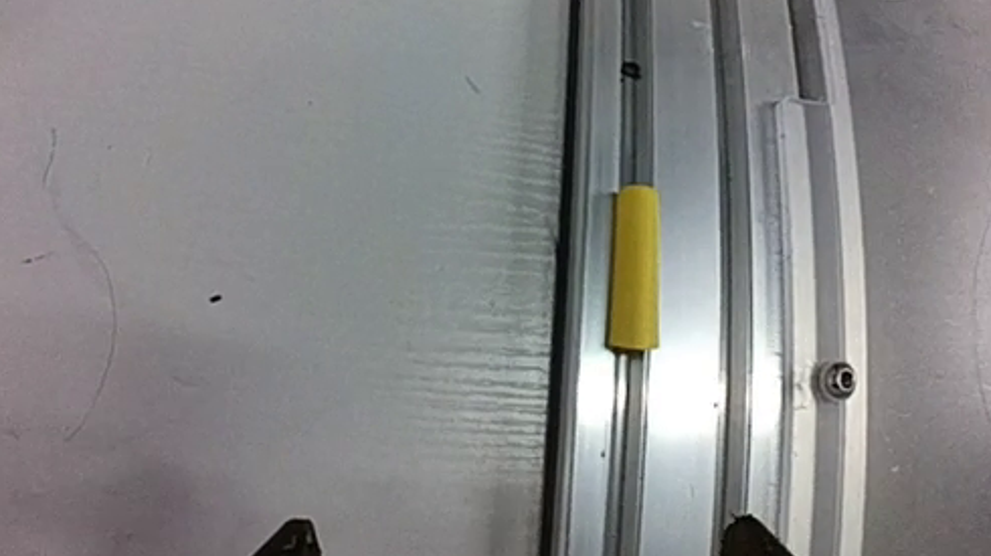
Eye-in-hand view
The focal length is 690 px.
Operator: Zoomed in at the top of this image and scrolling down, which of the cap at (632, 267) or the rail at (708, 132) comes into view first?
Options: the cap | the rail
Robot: the rail
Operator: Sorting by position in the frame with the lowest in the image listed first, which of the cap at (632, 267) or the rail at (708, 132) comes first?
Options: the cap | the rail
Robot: the cap
